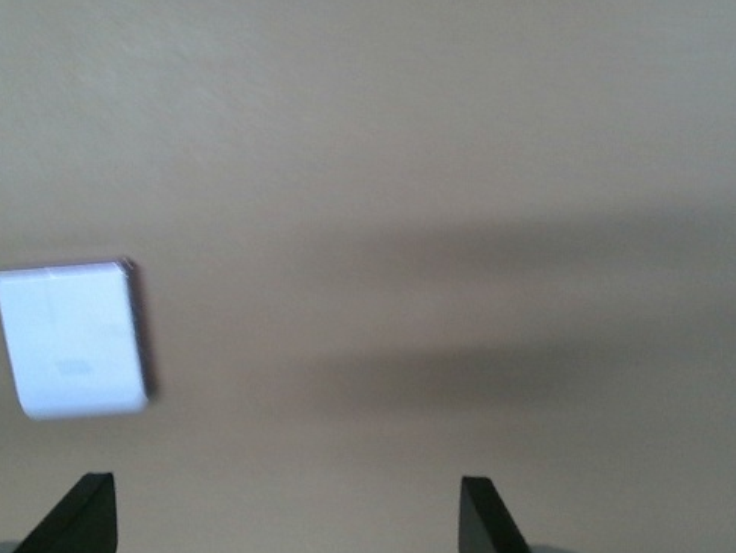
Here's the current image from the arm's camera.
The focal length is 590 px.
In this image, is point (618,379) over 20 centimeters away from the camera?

yes

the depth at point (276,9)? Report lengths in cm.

30.2 centimeters

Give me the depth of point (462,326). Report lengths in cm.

34.1 centimeters

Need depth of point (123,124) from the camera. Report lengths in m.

0.312 meters

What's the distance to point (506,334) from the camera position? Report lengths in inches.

13.5 inches

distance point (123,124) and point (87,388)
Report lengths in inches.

5.9 inches

